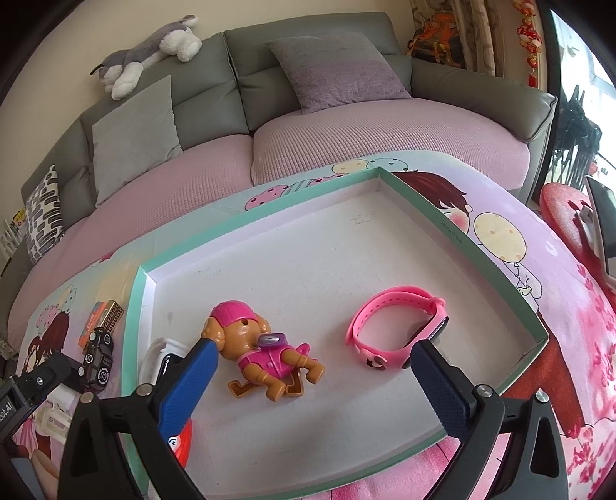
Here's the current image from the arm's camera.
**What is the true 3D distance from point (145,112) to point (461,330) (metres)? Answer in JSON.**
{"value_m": 1.002}

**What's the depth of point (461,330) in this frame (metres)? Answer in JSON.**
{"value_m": 0.138}

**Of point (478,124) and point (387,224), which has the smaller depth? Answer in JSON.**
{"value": "point (387,224)"}

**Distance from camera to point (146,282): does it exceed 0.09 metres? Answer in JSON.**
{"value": true}

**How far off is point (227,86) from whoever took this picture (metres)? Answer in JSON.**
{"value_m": 0.667}

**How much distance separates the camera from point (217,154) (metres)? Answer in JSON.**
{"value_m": 0.539}

